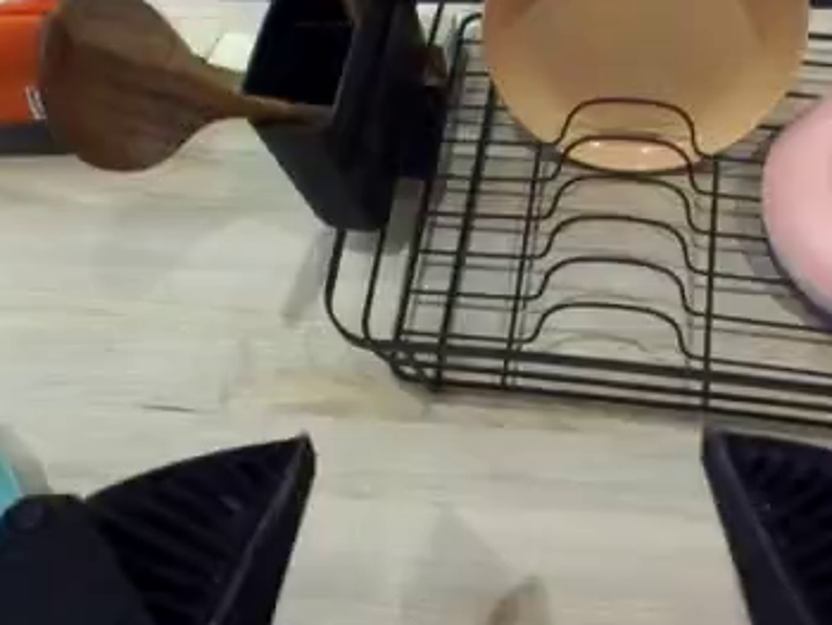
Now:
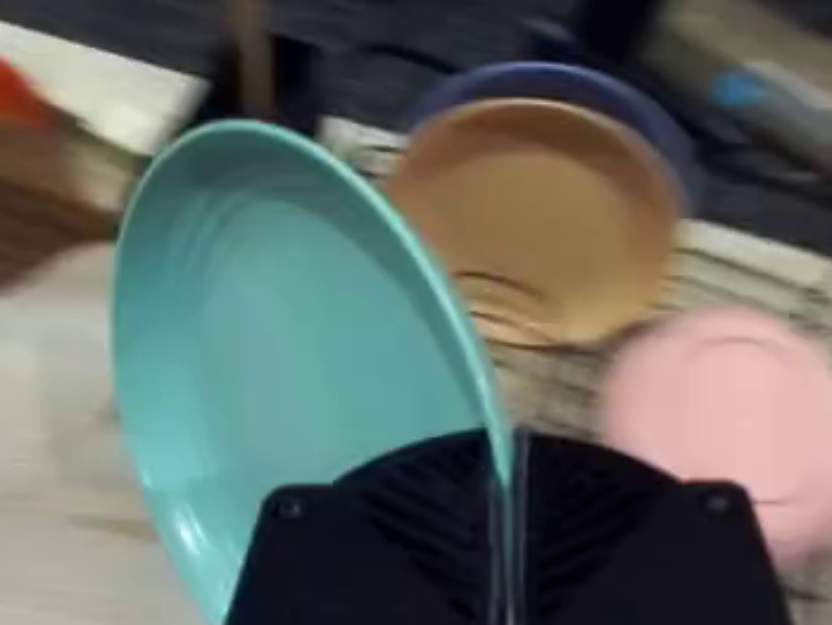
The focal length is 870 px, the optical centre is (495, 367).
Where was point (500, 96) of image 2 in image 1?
out of view
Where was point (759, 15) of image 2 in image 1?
out of view
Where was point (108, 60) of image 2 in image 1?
[215, 2]
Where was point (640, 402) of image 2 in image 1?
[802, 188]
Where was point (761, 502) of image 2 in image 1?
out of view
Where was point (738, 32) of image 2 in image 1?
out of view
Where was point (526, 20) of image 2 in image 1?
out of view
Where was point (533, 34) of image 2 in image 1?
out of view
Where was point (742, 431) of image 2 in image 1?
out of view
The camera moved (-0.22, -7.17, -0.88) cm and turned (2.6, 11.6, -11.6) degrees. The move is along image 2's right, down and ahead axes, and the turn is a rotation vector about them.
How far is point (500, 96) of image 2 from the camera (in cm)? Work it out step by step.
Same point in image 1: out of view, so can't triangulate
Depth by eye ≈ 46.1 cm
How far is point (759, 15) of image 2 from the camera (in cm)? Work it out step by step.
Same point in image 1: out of view, so can't triangulate
Depth by eye ≈ 211.5 cm
